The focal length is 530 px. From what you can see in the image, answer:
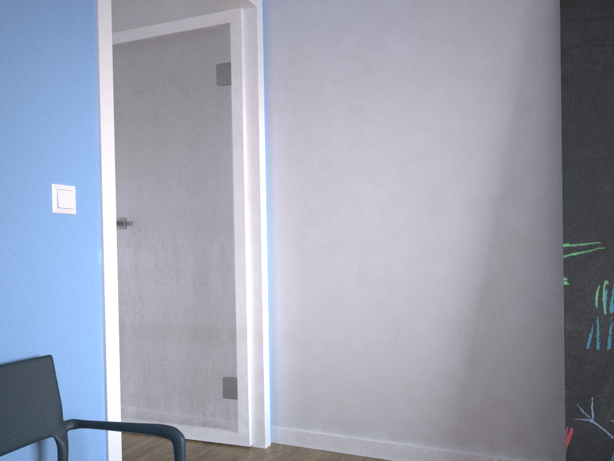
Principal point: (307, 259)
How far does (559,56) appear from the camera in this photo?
2.05m

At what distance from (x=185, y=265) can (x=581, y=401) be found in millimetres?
1805

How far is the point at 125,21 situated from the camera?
292cm

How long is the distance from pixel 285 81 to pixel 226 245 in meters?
0.83

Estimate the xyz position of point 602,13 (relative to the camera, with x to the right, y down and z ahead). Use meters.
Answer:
(1.08, -0.90, 1.93)

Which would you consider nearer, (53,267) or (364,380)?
(53,267)

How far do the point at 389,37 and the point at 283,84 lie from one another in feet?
1.76

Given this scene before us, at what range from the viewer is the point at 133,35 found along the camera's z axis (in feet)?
8.85

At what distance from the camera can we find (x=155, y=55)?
267cm

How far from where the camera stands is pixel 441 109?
2.23 metres

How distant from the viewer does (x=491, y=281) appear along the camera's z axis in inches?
85.3

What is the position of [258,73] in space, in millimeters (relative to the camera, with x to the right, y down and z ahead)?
(-226, -872, 2488)

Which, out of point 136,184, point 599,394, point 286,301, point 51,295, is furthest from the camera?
point 136,184

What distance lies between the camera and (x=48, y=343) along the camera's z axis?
4.72ft

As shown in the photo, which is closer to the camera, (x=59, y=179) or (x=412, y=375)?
(x=59, y=179)

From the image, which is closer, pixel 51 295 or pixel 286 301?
pixel 51 295

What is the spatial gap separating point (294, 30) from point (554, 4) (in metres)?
1.11

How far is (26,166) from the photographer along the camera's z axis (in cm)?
138

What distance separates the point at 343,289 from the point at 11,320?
1.42 metres

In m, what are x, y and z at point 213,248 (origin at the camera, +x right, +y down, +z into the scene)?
(-0.45, -0.06, 2.57)

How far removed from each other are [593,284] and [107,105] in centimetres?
174

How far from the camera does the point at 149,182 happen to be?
2.70 meters

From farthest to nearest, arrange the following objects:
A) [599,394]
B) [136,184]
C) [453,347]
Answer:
[136,184] → [453,347] → [599,394]
